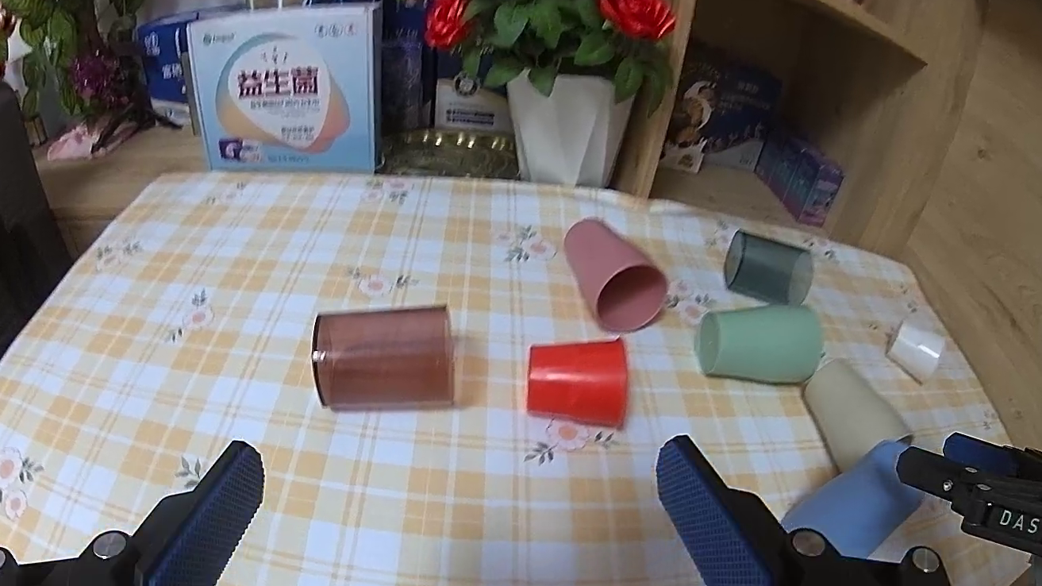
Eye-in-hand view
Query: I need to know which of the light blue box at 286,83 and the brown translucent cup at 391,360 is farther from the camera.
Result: light blue box
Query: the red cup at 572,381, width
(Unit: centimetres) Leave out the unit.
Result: 6.7
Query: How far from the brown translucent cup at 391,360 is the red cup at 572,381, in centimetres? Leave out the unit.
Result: 11.9
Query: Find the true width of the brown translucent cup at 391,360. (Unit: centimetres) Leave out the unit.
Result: 9.1
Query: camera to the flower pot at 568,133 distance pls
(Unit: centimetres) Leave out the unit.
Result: 55.1
